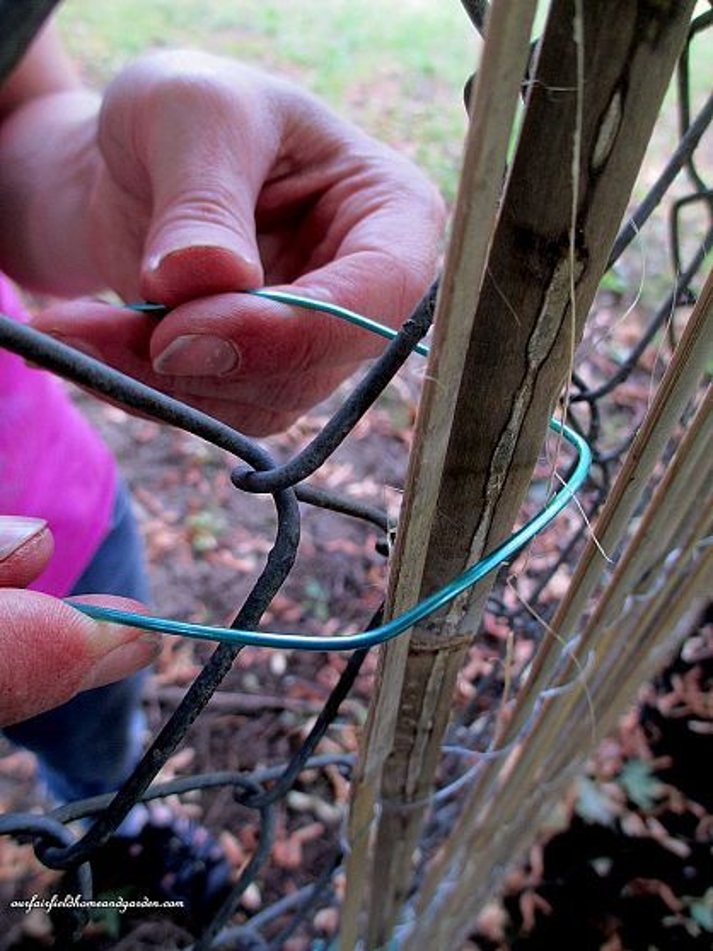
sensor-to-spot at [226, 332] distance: 220 mm
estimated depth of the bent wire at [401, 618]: 181 mm
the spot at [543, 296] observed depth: 160 mm
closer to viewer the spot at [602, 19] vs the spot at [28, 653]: the spot at [602, 19]
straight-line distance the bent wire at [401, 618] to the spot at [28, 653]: 60 mm
